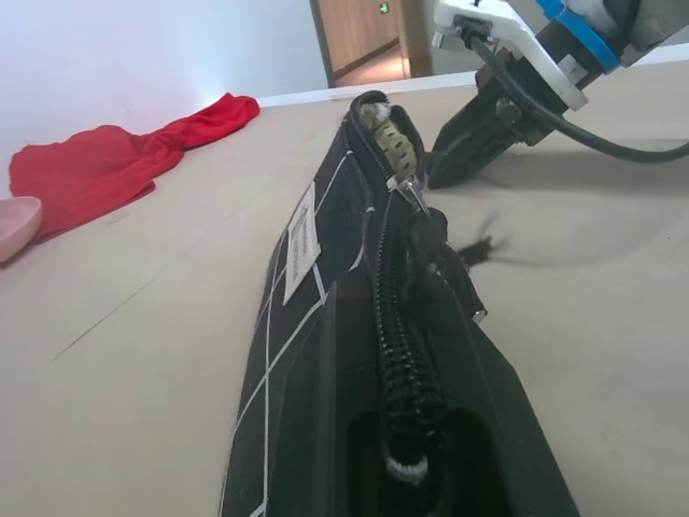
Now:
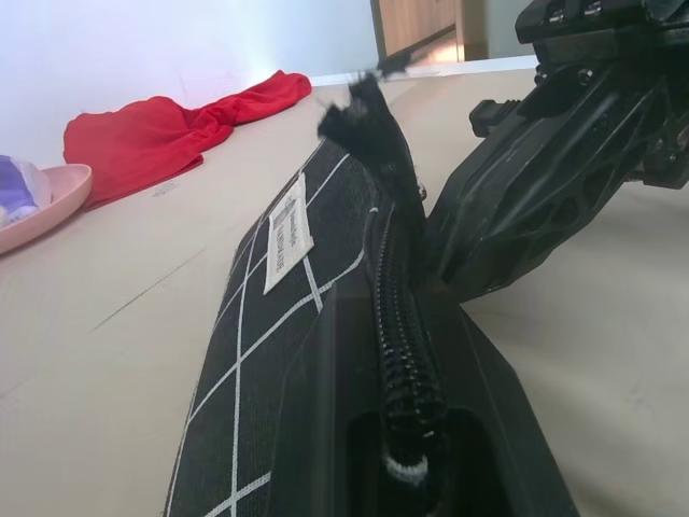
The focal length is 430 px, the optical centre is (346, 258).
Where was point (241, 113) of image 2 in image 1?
[191, 138]
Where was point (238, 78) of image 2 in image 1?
[186, 102]
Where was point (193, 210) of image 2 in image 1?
[150, 236]
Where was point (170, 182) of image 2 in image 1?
[124, 210]
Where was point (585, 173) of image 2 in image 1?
moved
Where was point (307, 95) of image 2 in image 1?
[255, 116]
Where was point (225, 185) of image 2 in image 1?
[181, 209]
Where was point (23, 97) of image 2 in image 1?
out of view
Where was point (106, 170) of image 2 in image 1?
[55, 201]
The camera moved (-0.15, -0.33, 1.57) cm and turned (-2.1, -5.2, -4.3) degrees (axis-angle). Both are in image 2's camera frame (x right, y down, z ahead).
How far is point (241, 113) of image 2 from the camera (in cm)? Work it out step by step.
Same point in image 1: (191, 138)
Lens distortion: small
With the camera's turn undone = (191, 138) rotated by (2.1, 5.2, 4.3) degrees = (242, 115)
Parallax in y = 115 - 113 = 2 px, too small to triangulate
Depth by eye ≈ 64.3 cm
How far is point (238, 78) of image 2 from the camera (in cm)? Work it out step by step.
Same point in image 1: (186, 102)
Lens distortion: small
With the camera's turn undone = (186, 102) rotated by (2.1, 5.2, 4.3) degrees = (240, 79)
Parallax in x = 240 - 238 = 2 px, too small to triangulate
Depth by eye ≈ 82.1 cm
